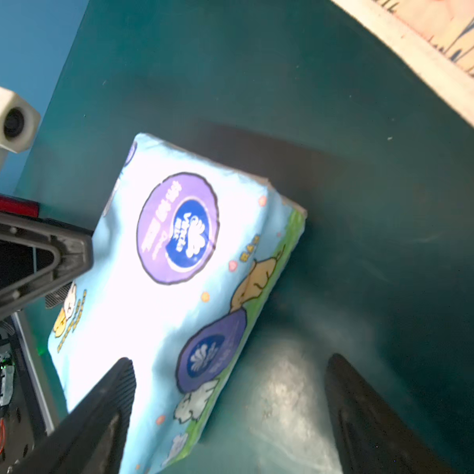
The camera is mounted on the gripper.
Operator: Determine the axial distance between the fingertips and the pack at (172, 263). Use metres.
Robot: 0.031 m
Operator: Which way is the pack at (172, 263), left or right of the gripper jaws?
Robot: left
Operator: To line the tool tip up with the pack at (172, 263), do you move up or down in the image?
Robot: up
